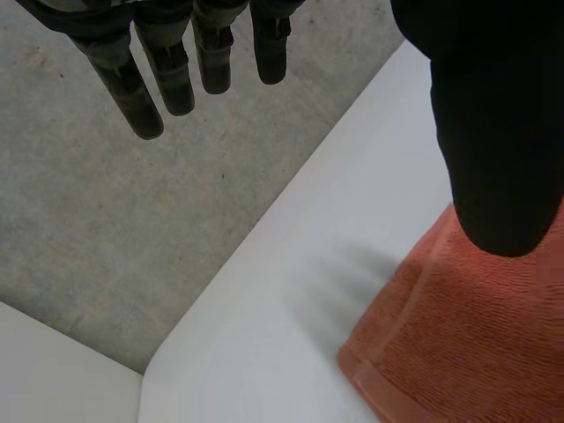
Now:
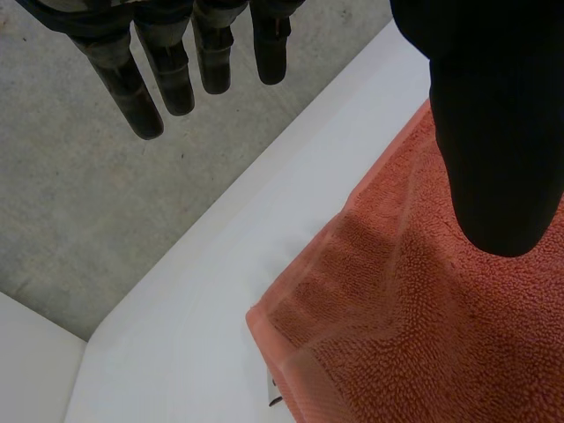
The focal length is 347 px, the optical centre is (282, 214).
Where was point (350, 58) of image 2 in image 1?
[386, 57]
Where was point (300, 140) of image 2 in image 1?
[347, 149]
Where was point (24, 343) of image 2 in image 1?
[84, 383]
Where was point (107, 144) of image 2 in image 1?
[148, 171]
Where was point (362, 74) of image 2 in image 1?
[407, 72]
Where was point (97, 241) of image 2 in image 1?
[144, 271]
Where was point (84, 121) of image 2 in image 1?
[123, 150]
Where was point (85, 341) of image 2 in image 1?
[141, 374]
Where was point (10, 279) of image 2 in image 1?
[63, 317]
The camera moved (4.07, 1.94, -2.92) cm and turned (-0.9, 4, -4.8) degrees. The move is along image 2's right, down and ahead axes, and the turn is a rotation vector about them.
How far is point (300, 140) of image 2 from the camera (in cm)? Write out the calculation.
Match in image 1: (347, 149)
Lens distortion: small
With the camera's turn undone = (347, 149) rotated by (0.9, -4, 4.8) degrees = (328, 149)
Disparity in x = 328 − 300 = 28 px
Pixels from centre = 328 − 282 = 46 px
Depth = (focal length × move right − pixels from centre × move ahead) ÷ disparity = (347 × 4.07 − 46 × (-2.92)) ÷ 28 = (1412.29 − (-134.32)) ÷ 28 = 1546.61 ÷ 28 = 55.2 cm
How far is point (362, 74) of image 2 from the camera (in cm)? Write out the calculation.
Match in image 1: (407, 72)
Lens distortion: small
With the camera's turn undone = (407, 72) rotated by (0.9, -4, 4.8) degrees = (392, 79)
Disparity in x = 392 − 362 = 30 px
Pixels from centre = 392 − 282 = 110 px
Depth = (focal length × move right − pixels from centre × move ahead) ÷ disparity = (347 × 4.07 − 110 × (-2.92)) ÷ 30 = (1412.29 − (-321.2)) ÷ 30 = 1733.49 ÷ 30 = 57.8 cm
